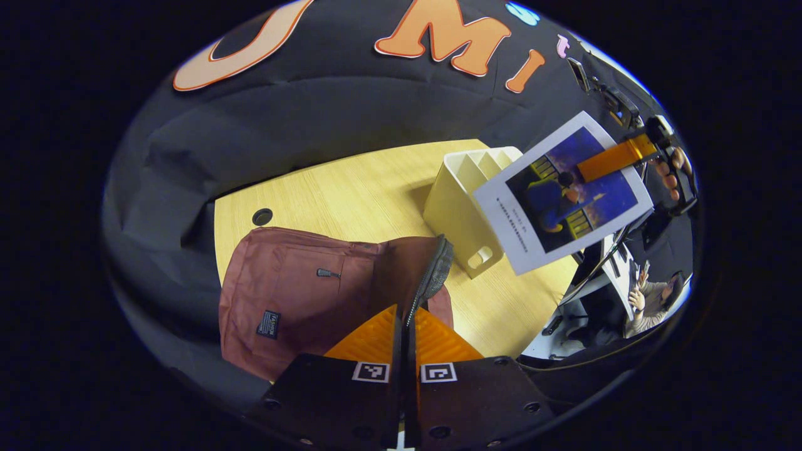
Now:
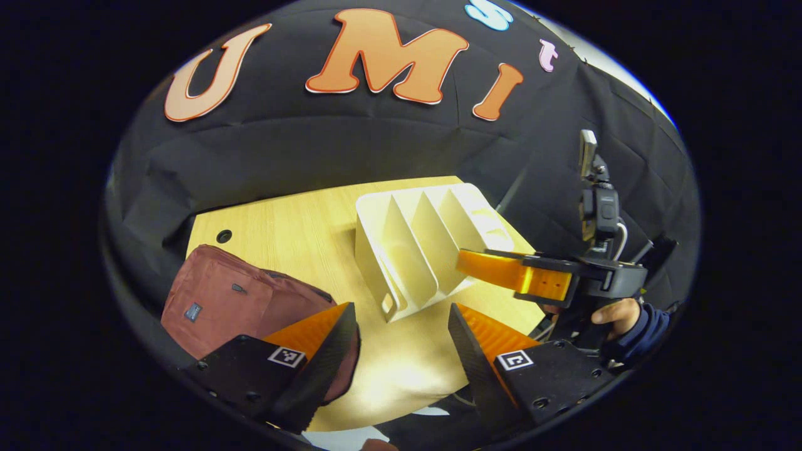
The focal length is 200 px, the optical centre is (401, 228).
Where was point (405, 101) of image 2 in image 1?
[458, 71]
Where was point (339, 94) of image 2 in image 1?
[405, 58]
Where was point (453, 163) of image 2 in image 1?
[478, 127]
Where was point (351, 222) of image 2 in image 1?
[408, 184]
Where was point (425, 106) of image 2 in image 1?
[473, 77]
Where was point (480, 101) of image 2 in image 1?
[512, 76]
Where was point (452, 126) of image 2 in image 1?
[487, 95]
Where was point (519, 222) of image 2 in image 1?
hidden
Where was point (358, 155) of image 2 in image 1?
[406, 118]
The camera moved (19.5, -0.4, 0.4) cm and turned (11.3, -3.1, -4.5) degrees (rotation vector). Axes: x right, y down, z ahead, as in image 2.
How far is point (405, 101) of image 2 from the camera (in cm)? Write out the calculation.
In image 1: (458, 71)
Lens distortion: too large to triangulate
Estimated depth ≈ 43.2 cm
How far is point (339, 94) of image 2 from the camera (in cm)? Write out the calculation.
In image 1: (405, 58)
Lens distortion: too large to triangulate
Estimated depth ≈ 34.4 cm
